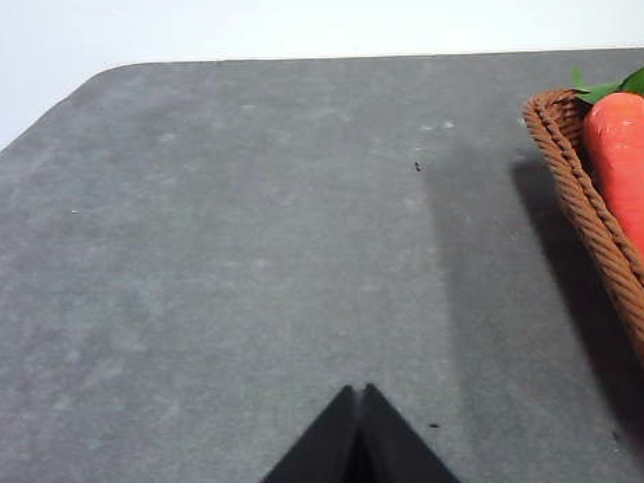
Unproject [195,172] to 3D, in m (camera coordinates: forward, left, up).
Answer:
(0.487, 0.096, 0.052)

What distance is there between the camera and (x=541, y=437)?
25.3 cm

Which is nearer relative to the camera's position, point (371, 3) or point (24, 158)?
point (24, 158)

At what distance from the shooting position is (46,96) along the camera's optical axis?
75.7cm

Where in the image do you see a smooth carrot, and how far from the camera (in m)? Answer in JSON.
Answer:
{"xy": [628, 172], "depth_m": 0.332}

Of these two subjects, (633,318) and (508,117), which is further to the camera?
(508,117)

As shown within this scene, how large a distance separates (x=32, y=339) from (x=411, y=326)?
0.194m

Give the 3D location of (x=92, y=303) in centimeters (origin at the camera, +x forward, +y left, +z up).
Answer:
(35.6, 12.6, -3.4)

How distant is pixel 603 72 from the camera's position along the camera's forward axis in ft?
2.011

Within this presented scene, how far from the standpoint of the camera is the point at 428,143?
50.2cm

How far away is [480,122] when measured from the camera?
0.531 meters

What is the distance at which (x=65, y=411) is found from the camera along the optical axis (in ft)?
0.947

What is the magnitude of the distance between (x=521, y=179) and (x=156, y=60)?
0.462m

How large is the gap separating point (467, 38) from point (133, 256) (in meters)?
0.461

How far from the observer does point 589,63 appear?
64.0cm

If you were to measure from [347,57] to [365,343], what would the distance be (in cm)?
47.4

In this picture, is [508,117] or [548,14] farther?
[548,14]

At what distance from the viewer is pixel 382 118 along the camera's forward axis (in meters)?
0.553
